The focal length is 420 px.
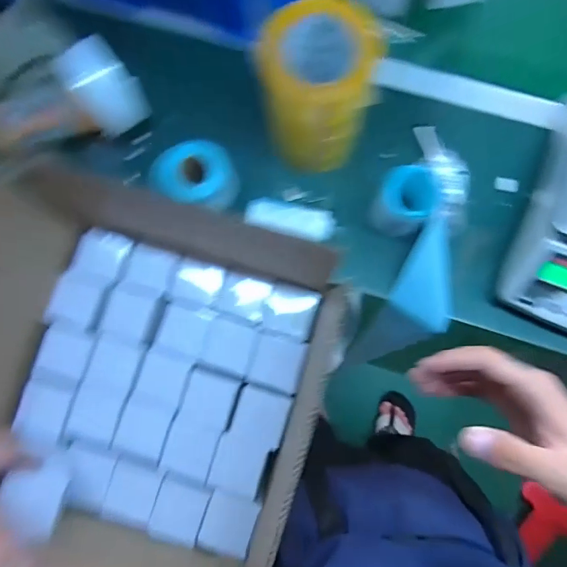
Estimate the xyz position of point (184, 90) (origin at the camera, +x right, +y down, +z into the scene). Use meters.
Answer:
(-0.146, -0.285, 0.623)

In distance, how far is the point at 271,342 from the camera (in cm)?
61.6

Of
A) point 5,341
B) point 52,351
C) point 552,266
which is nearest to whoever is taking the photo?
point 552,266

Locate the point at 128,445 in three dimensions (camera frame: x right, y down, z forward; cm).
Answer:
(-21.5, 22.5, 58.8)

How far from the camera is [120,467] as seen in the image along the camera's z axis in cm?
58.3

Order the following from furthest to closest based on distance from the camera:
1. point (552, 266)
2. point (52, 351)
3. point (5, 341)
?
point (52, 351) → point (5, 341) → point (552, 266)

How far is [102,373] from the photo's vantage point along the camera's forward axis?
23.69 inches

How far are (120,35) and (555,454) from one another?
74.9cm

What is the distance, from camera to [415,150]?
595 mm

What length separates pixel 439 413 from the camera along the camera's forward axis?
3.832 feet

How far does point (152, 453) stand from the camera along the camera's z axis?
586mm

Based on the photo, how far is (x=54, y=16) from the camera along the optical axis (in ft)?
2.05

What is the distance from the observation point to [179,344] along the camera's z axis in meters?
0.61

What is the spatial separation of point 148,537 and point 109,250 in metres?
0.40

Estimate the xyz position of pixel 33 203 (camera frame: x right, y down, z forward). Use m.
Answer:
(-0.349, -0.111, 0.591)

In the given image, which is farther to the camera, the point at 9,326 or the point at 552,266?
the point at 9,326

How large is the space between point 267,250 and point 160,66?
1.056ft

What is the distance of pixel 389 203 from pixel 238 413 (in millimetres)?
354

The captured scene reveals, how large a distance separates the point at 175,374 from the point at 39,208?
30.4 centimetres

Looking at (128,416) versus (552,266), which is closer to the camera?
(552,266)

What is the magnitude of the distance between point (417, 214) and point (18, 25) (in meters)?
0.62

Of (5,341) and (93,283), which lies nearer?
(5,341)

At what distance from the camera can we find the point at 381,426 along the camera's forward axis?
3.865ft
